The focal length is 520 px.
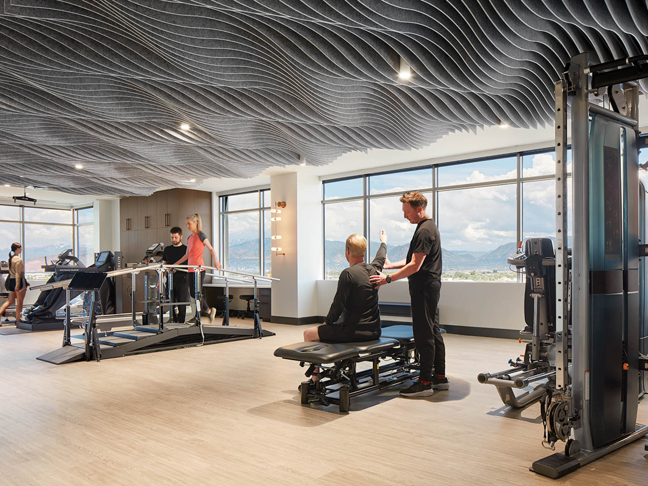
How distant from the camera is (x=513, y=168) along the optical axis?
28.1 ft

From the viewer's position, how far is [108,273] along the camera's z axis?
6835 mm

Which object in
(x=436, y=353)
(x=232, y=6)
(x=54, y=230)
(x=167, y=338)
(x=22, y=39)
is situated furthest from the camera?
(x=54, y=230)

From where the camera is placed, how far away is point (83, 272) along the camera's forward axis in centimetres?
677

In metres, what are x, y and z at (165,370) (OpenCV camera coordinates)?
(-1.82, 1.47, 5.98)

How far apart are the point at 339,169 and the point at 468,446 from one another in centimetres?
755

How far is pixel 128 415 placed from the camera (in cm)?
416

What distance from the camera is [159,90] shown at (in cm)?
528

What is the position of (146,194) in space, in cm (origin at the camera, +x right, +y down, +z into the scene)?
(-415, -114, 1220)

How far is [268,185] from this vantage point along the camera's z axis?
12.0m

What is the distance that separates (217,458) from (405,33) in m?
3.23

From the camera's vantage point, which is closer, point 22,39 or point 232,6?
point 232,6

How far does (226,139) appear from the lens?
7.08 metres

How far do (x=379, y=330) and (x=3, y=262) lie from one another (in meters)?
12.7

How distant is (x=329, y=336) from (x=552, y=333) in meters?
1.89

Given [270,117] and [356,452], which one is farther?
[270,117]

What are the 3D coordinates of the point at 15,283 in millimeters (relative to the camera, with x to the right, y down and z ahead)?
(-6656, 879, 11250)

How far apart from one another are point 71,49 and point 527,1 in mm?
3422

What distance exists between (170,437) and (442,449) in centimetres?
184

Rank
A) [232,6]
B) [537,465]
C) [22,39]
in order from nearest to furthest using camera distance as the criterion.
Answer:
[537,465] < [232,6] < [22,39]

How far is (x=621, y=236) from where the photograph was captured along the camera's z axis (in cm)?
326

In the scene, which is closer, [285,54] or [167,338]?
[285,54]

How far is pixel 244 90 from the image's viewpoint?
17.4ft
